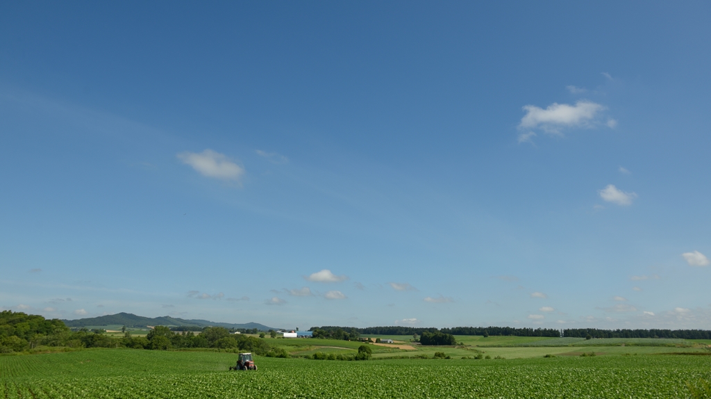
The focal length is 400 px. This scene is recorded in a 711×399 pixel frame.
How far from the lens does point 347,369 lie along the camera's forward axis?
4572 centimetres

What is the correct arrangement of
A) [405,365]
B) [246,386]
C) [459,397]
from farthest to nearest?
[405,365] > [246,386] > [459,397]

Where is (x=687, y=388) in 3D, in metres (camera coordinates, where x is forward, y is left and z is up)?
(27.28, -22.85, -13.04)

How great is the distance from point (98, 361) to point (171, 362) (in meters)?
12.8

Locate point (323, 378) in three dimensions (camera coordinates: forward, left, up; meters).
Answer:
(34.88, 2.78, -15.75)

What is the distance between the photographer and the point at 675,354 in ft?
231

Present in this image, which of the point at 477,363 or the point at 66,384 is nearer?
the point at 66,384

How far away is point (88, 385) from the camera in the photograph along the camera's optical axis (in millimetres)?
32469

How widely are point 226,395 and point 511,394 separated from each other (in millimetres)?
19499

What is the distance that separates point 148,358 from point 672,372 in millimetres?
75905

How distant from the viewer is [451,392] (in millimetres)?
27625

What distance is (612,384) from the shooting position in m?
30.1

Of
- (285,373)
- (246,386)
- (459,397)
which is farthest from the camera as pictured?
(285,373)

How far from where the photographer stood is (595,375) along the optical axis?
34.7 meters

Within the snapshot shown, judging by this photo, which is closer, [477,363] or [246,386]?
[246,386]

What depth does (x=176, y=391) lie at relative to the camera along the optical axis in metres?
29.0

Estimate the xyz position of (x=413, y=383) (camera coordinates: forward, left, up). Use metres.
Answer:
(30.98, -4.54, -14.38)

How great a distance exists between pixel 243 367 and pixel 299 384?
1867cm

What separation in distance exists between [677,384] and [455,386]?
1668 centimetres

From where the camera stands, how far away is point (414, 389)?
28.5 metres

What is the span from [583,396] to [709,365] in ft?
95.7

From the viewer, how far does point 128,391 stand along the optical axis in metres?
29.5

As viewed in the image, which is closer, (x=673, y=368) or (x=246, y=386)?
(x=246, y=386)
